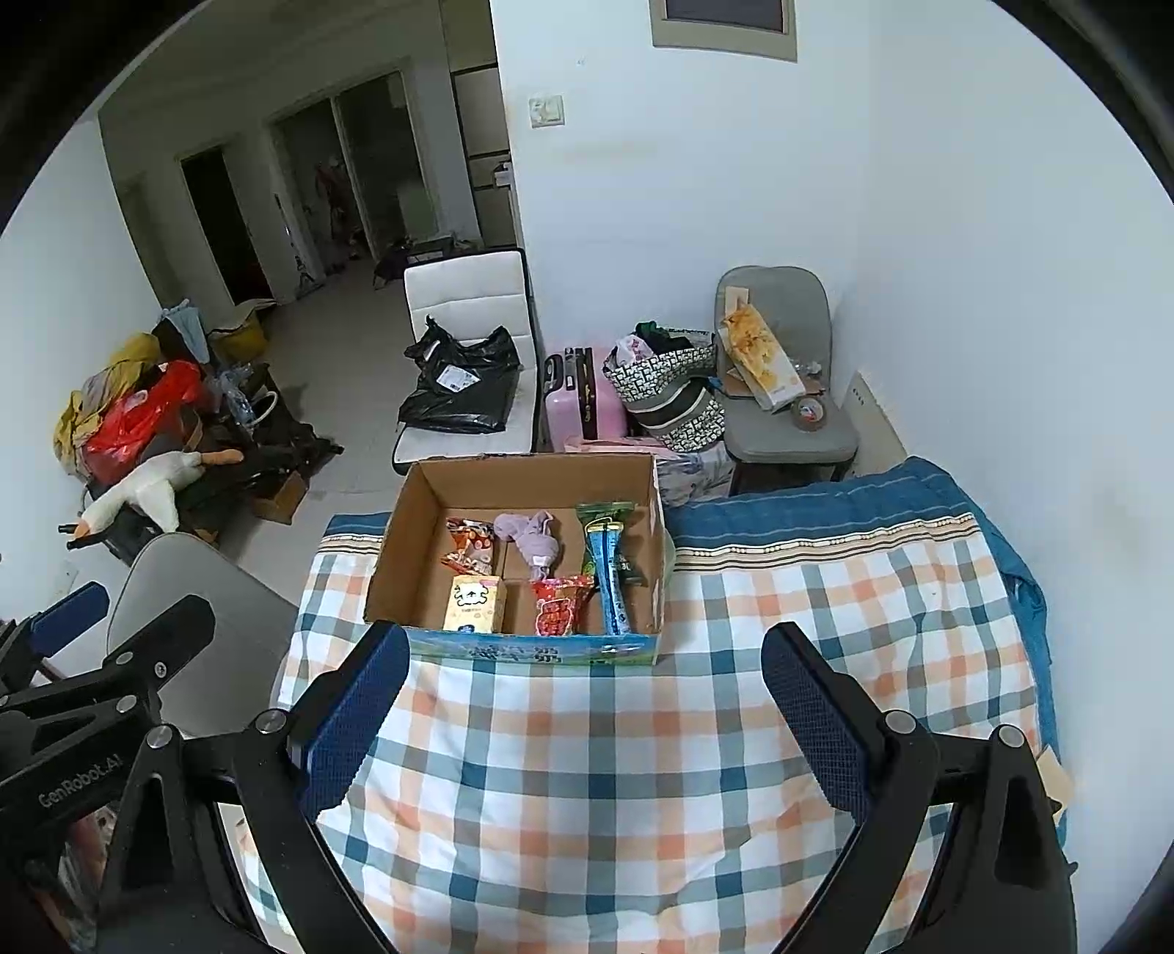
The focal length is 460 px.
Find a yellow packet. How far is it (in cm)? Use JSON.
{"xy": [475, 602], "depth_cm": 52.5}
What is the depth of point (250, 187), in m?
2.569
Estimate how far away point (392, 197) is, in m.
3.311
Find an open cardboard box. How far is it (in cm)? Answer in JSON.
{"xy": [397, 529], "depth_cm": 55.7}
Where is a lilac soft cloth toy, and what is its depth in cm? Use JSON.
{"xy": [533, 536], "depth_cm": 59.5}
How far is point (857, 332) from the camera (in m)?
1.091
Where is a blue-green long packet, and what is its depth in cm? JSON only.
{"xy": [610, 580], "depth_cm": 52.3}
